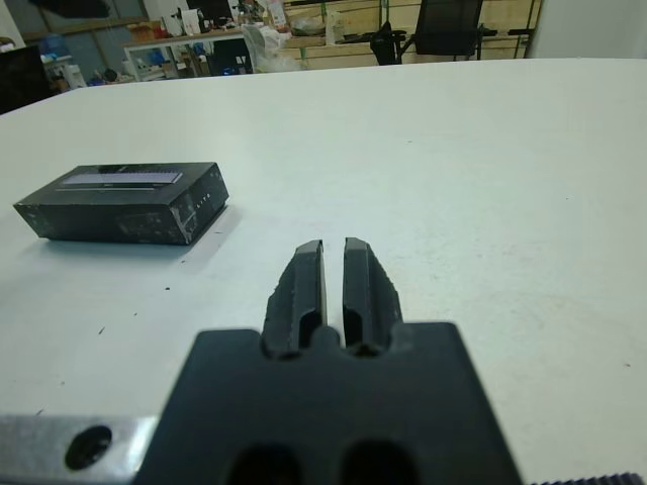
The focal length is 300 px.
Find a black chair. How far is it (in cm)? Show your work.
Position in the image: (445, 21)
Edges: (375, 34), (485, 27)
Size in pixels = √((485 - 375)² + (34 - 27)²) = 110 px
Real size ≈ 70.2 cm
Depth = focal length · real size / size in pixels = 300 · 70.2 / 110 = 191.5 cm
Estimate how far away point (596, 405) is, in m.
0.091
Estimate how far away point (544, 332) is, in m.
0.113
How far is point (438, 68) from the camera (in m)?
0.512
